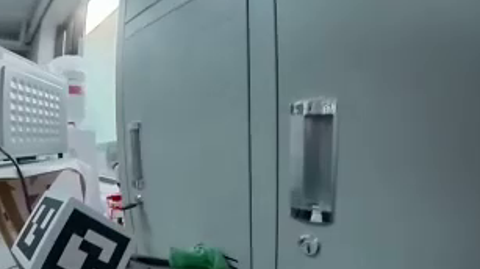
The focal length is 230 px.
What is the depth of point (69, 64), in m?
1.25
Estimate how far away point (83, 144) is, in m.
1.35
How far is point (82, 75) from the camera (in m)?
1.31
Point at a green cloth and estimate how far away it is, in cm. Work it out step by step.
Location: (204, 257)
Edge pixels: (171, 251), (229, 267)
Size in the image = √((229 - 171)² + (267 - 251)²) = 60 px
True size ≈ 7.1 cm
Depth = focal length · true size / size in the image = 230 · 7.1 / 60 = 27.2 cm
